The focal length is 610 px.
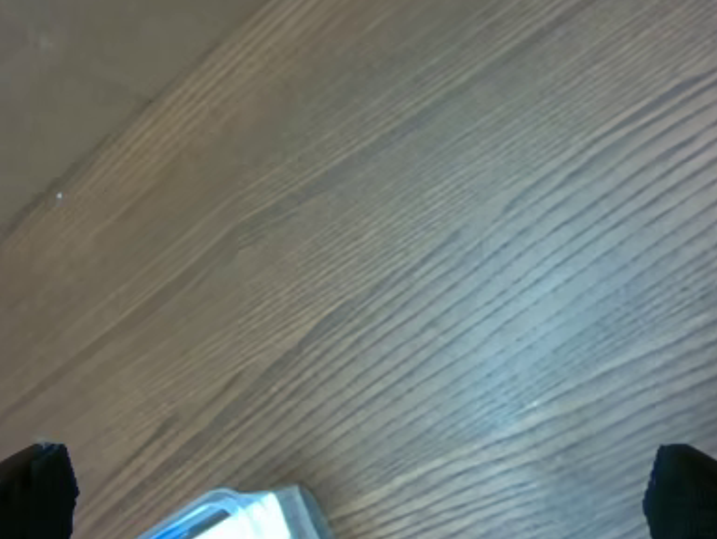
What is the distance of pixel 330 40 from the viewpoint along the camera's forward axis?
46.8 centimetres

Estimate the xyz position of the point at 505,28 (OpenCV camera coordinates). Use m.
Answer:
(0.102, -0.166, 0.413)

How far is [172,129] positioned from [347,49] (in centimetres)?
17.0

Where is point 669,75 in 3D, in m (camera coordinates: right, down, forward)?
(0.191, -0.119, 0.368)

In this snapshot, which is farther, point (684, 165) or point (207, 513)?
point (207, 513)

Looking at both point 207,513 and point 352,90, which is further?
point 352,90

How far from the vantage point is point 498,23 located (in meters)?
0.416

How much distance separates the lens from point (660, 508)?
0.302ft

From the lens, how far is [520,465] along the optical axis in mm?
372

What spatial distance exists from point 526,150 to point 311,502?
0.913 ft

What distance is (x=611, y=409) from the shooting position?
14.03 inches

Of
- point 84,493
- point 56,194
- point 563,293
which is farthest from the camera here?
point 56,194

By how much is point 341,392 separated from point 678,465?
1.140ft

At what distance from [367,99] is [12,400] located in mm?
420

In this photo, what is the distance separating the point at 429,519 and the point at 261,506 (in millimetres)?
107

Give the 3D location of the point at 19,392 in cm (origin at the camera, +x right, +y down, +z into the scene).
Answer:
(-30.9, 11.2, 54.7)

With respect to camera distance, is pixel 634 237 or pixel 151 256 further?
pixel 151 256

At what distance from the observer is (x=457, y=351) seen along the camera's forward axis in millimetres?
397

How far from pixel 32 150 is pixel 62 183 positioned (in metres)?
0.055

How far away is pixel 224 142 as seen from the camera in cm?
49.5

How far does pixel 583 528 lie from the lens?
1.160ft

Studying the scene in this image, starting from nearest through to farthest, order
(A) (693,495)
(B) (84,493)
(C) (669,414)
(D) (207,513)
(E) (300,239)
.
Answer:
(A) (693,495)
(C) (669,414)
(D) (207,513)
(E) (300,239)
(B) (84,493)

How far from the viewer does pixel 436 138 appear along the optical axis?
422 millimetres
